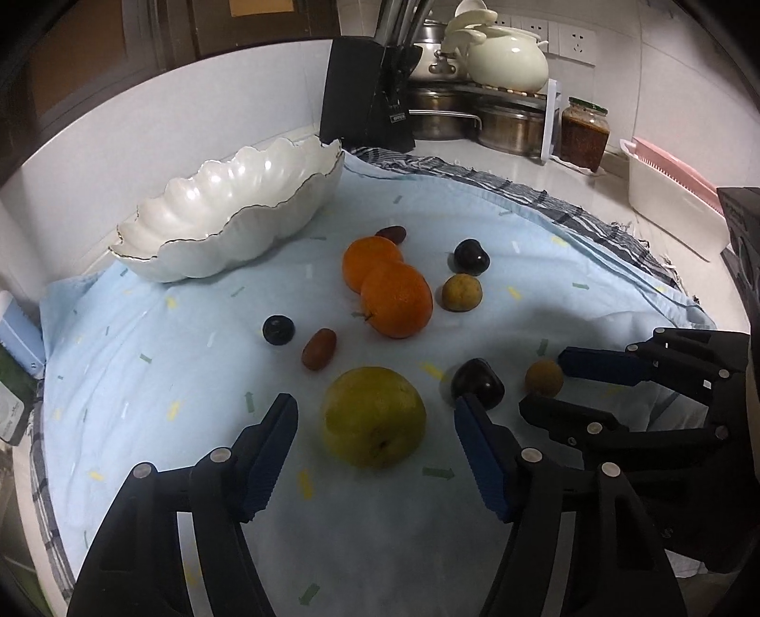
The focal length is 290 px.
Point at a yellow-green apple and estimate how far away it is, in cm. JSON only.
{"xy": [374, 416], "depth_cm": 11.0}
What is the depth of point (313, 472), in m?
0.131
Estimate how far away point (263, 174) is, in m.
0.355
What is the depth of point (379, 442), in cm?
11.1
